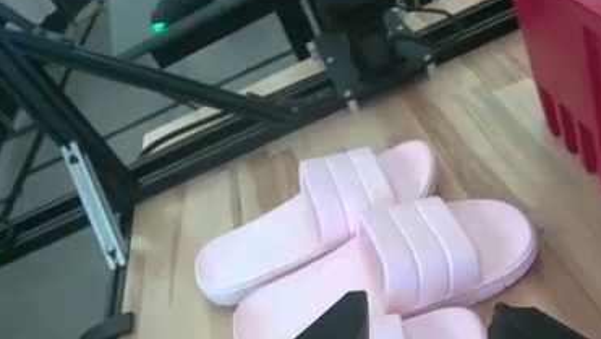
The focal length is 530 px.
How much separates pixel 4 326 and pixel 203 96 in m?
1.989

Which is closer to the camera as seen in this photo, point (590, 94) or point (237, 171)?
point (590, 94)

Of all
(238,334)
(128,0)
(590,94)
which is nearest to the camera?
(590,94)

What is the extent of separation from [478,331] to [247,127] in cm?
44.7

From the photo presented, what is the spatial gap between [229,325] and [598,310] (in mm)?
310

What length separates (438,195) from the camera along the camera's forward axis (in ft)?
1.605

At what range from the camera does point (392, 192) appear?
0.459 metres

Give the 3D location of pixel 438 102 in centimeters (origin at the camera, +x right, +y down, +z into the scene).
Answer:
(16.1, -7.7, 60.2)

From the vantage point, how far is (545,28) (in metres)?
0.381

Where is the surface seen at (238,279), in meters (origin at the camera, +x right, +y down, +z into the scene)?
(-0.054, 0.100, 0.476)

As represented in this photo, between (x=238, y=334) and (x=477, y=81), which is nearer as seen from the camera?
(x=238, y=334)

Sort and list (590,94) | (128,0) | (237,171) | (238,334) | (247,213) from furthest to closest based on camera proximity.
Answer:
1. (128,0)
2. (237,171)
3. (247,213)
4. (238,334)
5. (590,94)

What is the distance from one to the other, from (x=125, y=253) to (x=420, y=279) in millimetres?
388

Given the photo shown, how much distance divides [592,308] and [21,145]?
3.791 meters

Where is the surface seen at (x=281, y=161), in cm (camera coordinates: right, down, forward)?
(-2.1, -0.8, 64.7)

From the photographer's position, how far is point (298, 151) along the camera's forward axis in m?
0.646

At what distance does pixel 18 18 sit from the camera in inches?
23.21

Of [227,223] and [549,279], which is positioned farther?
[227,223]

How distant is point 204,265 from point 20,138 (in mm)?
3589

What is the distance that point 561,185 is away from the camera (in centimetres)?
43.1

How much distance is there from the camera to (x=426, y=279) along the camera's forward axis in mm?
361

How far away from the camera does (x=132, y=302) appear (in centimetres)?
55.9

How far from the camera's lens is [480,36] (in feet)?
2.149
